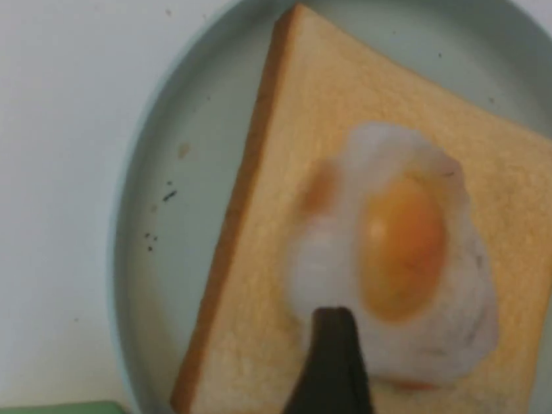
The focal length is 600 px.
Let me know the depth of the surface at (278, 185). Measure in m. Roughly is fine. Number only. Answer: 0.16
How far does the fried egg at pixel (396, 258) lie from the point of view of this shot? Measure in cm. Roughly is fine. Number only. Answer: 16
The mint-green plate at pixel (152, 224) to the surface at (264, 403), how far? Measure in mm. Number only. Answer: 59
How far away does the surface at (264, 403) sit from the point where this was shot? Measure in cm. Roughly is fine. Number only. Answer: 16
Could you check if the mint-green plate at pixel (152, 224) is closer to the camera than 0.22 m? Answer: yes
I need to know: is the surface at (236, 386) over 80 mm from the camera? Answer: yes
